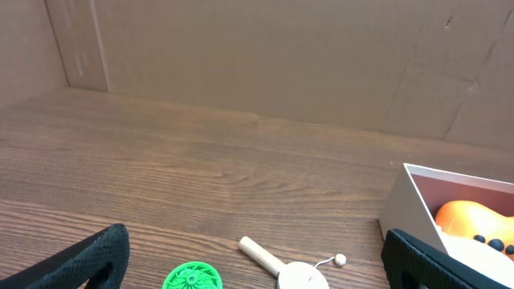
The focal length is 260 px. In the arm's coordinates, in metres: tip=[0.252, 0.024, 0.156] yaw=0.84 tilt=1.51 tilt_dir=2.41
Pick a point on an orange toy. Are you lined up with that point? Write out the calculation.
Orange toy: pixel (467, 220)
Where the gripper would land if lowered vertically: below the image
Gap right in the image ≈ 0.238 m
Gap up in the image ≈ 0.136 m
Image right, in the arm's axes = (cos(yaw), sin(yaw)) = (cos(0.84), sin(0.84)) = (0.667, 0.745)
Image up, in the arm's axes = (-sin(yaw), cos(yaw)) = (-0.745, 0.667)
Move = gap right × image right + gap up × image up = 0.238 × (0.667, 0.745) + 0.136 × (-0.745, 0.667) = (0.057, 0.268) m
Target = tip + move = (0.252, 0.024) + (0.057, 0.268) = (0.309, 0.292) m
Length of the move = √(0.057² + 0.268²) = 0.274 m
Lined up (within 0.02 m)? 0.274 ≥ 0.02, so no
